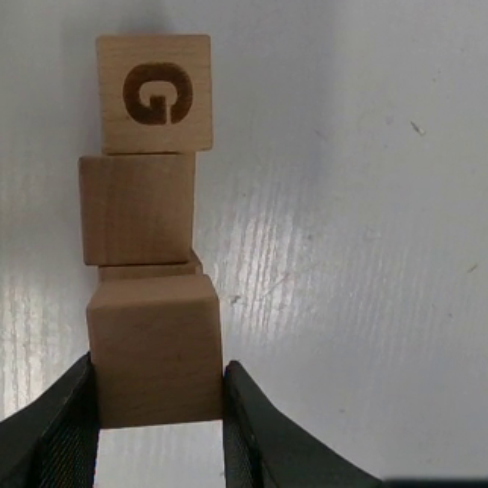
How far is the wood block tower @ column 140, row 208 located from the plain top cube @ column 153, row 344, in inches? 1.6 in
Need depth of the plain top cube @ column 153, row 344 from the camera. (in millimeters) 141 mm
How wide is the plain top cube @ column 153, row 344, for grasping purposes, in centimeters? 3.1 cm
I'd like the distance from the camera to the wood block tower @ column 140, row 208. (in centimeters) 16.3 cm
